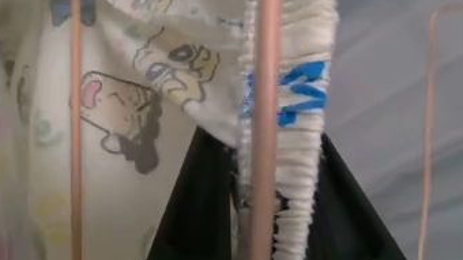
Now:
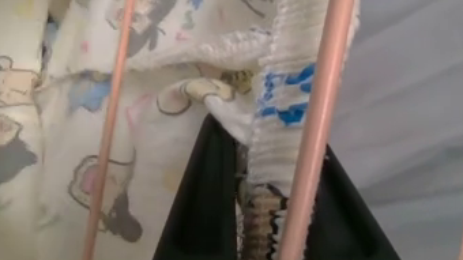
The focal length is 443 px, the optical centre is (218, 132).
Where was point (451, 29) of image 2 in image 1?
[383, 64]
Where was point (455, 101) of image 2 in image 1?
[398, 132]
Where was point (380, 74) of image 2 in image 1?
[325, 113]
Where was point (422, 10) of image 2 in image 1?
[354, 49]
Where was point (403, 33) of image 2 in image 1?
[340, 72]
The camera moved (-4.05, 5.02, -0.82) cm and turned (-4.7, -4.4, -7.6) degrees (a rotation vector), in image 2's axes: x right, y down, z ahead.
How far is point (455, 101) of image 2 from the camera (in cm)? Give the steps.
In image 1: (398, 132)
Lens distortion: small
Corrected for the turn = (398, 132) rotated by (4.7, 4.4, 7.6) degrees = (440, 122)
Disparity in y = 122 - 101 = 21 px
Pixels from centre = 122 - 132 = -10 px
Depth = (focal length * move down - pixels from centre * move ahead) / disparity = (443 * 5.02 - (-10) * (-0.82)) / 21 = (2223.86 - 8.2) / 21 = 2215.66 / 21 = 105.5 cm
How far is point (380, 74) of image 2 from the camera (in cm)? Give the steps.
In image 1: (325, 113)
Lens distortion: small
Corrected for the turn = (325, 113) rotated by (4.7, 4.4, 7.6) degrees = (366, 93)
Disparity in y = 93 - 74 = 19 px
Pixels from centre = 93 - 132 = -39 px
Depth = (focal length * move down - pixels from centre * move ahead) / disparity = (443 * 5.02 - (-39) * (-0.82)) / 19 = (2223.86 - 31.98) / 19 = 2191.88 / 19 = 115.4 cm
